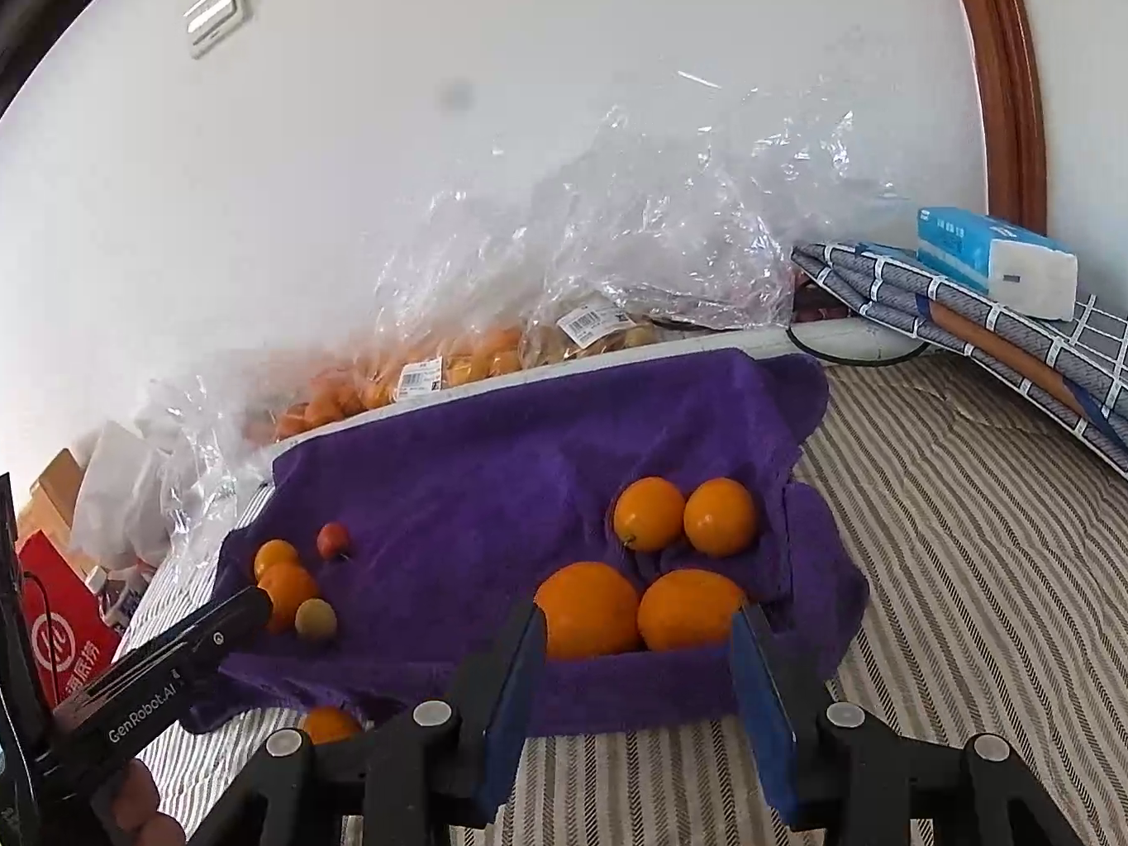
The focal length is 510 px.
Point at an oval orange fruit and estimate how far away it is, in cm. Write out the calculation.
Location: (719, 509)
Edges: (720, 477), (720, 557)
Apparent span = 557 - 477 = 80 px
Actual span ≈ 3.4 cm
Depth = focal length × actual span / apparent span = 510 × 3.4 / 80 = 21.7 cm
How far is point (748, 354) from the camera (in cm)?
32.2
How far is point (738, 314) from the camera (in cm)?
32.0
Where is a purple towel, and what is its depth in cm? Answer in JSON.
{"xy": [462, 501], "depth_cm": 29.4}
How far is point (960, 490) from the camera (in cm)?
22.7
